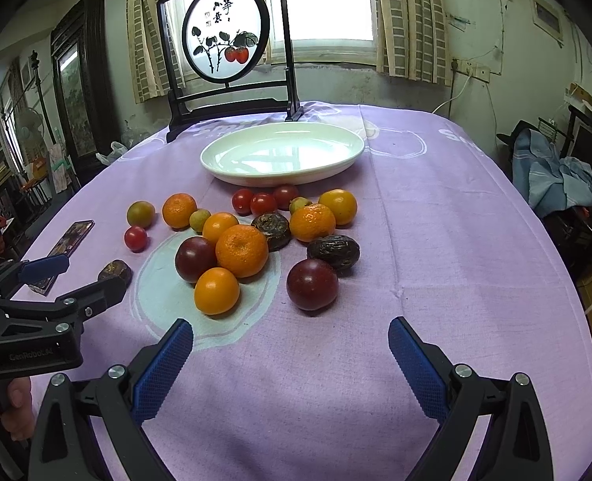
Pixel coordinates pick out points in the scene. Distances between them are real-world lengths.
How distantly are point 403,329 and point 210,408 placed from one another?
13.1cm

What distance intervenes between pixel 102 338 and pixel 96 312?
110 mm

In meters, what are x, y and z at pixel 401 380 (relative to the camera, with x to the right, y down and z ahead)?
(0.071, 0.093, 0.132)

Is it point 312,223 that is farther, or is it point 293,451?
point 312,223

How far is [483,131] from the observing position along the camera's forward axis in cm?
88.7

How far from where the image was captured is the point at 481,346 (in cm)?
13.5

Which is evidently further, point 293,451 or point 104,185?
point 104,185

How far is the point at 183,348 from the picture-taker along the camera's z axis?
0.09 m

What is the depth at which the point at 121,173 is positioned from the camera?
0.43 meters

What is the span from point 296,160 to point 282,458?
1.218 feet

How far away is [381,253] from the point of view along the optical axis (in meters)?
0.22

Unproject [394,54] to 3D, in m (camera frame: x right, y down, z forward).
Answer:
(0.371, -0.706, 0.661)

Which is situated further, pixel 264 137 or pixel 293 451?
pixel 264 137

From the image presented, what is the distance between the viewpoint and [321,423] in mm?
118

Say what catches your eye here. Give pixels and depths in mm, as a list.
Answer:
- white oval plate (227, 172): 277 mm
- dark plum (312, 284): 165 mm
- small orange (216, 291): 171 mm

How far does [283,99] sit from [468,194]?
1074mm

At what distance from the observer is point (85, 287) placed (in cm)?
9.7

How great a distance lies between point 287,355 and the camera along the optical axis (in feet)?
0.51
